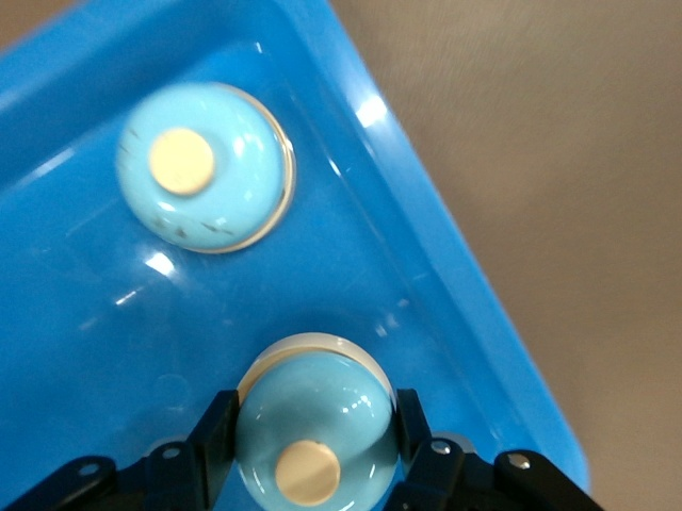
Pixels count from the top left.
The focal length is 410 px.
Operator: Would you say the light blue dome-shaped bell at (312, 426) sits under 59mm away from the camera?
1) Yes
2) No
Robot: 2) No
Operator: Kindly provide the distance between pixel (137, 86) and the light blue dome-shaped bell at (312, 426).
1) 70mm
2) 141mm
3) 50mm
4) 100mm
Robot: 2) 141mm
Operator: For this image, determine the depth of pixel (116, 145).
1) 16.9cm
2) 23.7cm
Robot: 1) 16.9cm
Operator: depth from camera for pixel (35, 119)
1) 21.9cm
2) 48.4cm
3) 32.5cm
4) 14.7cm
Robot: 4) 14.7cm
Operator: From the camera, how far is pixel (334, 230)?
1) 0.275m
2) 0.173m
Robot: 2) 0.173m
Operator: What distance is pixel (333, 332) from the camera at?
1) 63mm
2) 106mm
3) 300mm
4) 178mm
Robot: 4) 178mm
